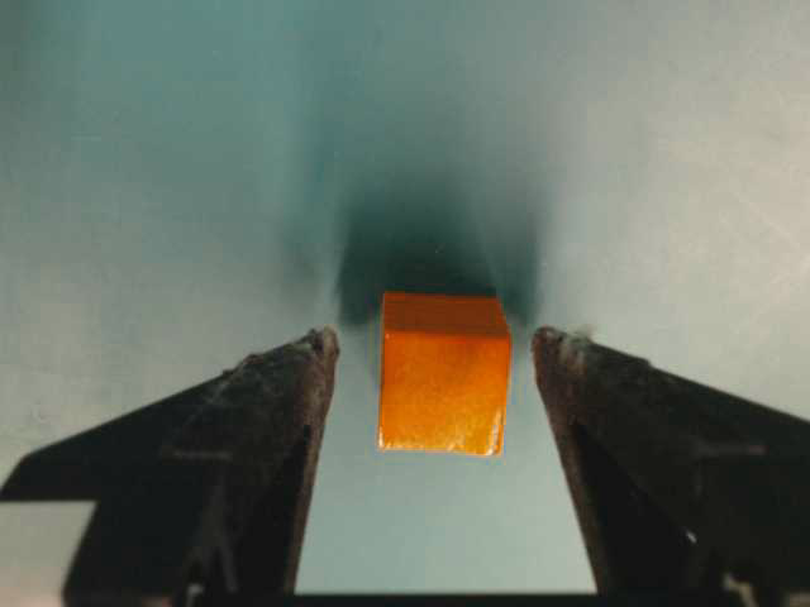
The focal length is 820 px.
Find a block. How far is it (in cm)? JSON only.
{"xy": [444, 372], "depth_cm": 15.6}
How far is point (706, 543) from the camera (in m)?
0.090
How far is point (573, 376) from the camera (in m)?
0.140
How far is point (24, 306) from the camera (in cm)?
17.8
